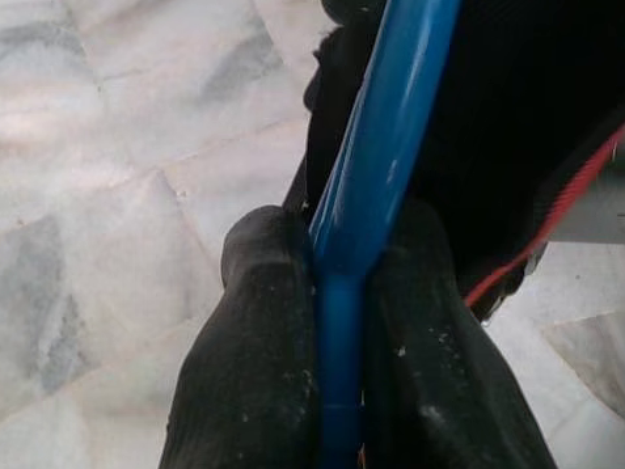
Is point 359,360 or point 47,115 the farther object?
point 47,115

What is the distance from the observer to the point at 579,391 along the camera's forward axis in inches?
35.49

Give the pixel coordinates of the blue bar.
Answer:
(385,135)

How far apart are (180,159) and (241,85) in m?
0.185

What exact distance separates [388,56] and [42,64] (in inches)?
38.96

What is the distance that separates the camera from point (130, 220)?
2.732 ft

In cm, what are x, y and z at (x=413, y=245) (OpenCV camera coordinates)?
(1.4, 0.2, 7.5)

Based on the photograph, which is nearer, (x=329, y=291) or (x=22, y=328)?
(x=329, y=291)

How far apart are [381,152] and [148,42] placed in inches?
38.88

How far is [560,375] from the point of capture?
902mm

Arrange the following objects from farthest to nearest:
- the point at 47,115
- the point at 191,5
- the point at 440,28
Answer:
the point at 191,5, the point at 47,115, the point at 440,28

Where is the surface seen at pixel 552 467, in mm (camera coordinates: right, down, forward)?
(26, 25, 59)

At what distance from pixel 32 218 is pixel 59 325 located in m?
0.180

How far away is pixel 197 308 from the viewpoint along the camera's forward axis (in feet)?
2.651

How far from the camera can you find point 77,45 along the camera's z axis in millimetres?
910

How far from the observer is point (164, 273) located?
81.6cm

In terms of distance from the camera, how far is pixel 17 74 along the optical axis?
2.857 ft

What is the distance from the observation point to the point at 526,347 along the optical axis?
2.972ft
